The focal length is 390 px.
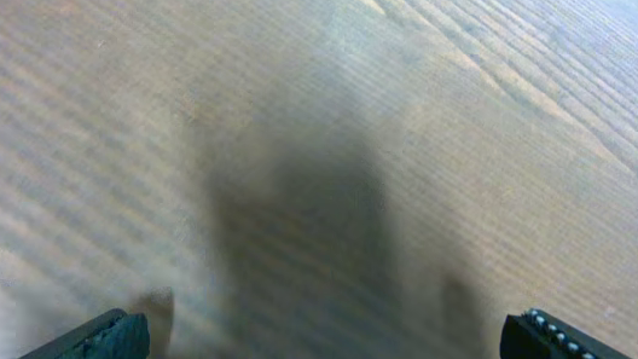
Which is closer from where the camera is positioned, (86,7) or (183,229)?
(183,229)

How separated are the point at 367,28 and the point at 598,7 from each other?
0.660ft

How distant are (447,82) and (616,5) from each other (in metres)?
0.200

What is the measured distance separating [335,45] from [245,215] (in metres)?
0.094

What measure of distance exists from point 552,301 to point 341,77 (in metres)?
0.131

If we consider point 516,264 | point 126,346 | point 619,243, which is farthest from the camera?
point 619,243

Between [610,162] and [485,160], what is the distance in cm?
8.6

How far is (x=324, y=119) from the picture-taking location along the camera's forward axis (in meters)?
0.163

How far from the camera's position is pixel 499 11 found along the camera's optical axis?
23.7 centimetres

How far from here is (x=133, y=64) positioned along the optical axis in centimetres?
14.8

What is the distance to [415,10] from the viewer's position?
21.2 centimetres

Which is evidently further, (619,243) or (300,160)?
(619,243)

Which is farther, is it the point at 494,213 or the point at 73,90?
the point at 494,213

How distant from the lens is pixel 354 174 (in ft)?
0.512

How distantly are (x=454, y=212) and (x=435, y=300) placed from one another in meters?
0.039

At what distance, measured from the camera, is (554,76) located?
22.6cm

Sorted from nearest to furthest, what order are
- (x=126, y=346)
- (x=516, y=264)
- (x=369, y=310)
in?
(x=126, y=346) < (x=369, y=310) < (x=516, y=264)

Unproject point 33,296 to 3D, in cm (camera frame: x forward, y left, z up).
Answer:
(10.8, 7.9, -3.2)

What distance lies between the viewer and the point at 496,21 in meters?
0.231

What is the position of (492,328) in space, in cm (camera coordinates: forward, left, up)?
(14.5, -6.6, -5.7)

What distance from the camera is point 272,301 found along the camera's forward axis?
0.414 feet

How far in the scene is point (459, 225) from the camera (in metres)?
0.161

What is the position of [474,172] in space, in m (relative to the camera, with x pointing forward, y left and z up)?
(0.175, -0.070, 0.003)
